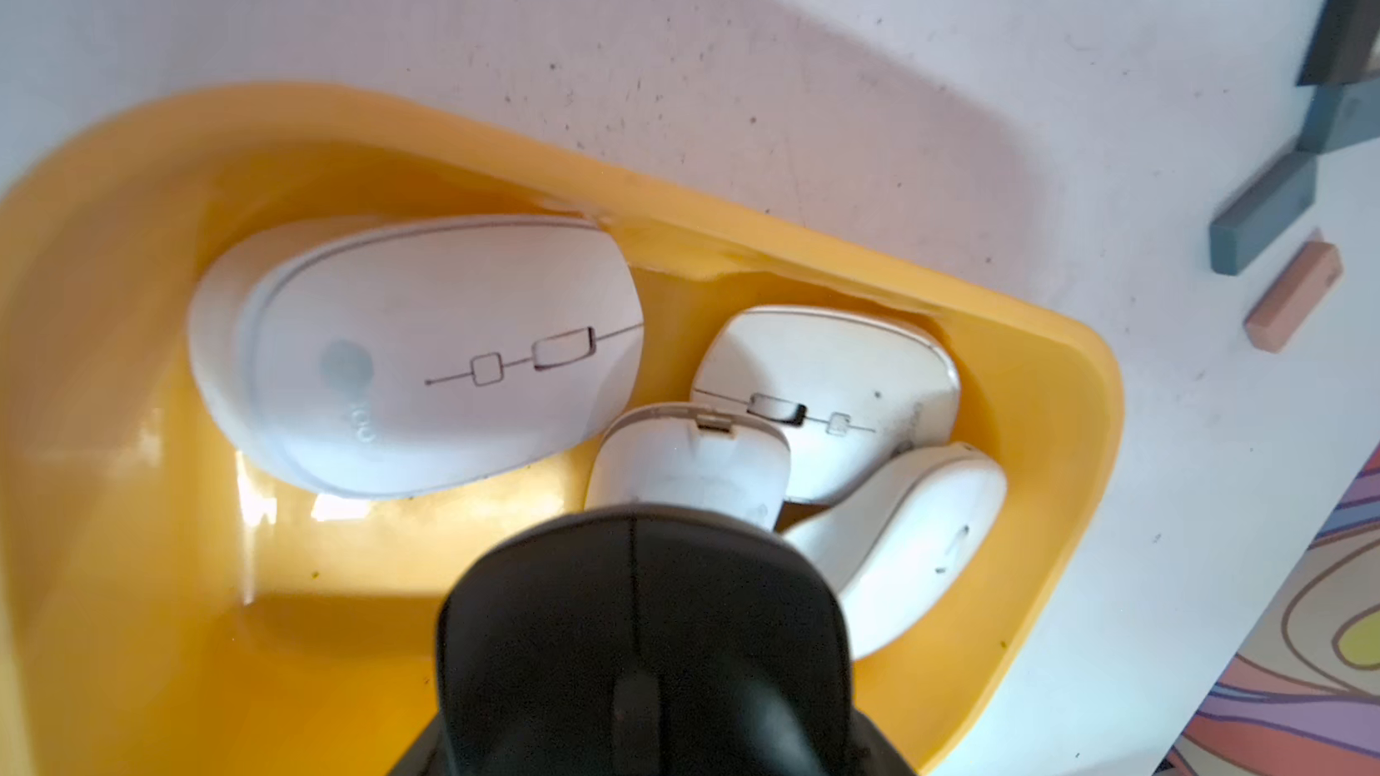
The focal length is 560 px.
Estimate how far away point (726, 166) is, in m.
0.16
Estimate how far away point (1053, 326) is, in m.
0.13
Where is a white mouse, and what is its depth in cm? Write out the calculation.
Pixel: (892, 547)
Endpoints: (870, 478), (945, 591)
Size in pixels = sqrt((945 - 870)^2 + (591 - 478)^2) = 136 px
Real size ≈ 4.4 cm
Distance from the camera = focal length * real size / size in pixels = 560 * 4.4 / 136 = 18.1 cm
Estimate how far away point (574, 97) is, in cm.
13.7
